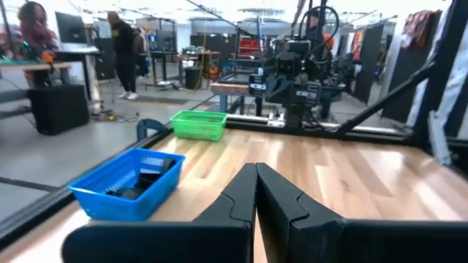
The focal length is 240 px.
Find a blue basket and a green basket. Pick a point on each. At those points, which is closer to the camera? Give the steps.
Blue basket: pixel (115, 174), depth: about 40.9 cm
Green basket: pixel (199, 125), depth: about 64.0 cm
Comparison: 40.9 < 64.0
Closer: blue basket
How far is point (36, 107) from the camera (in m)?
2.942
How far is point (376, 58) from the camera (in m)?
4.305
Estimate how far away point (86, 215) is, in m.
0.353
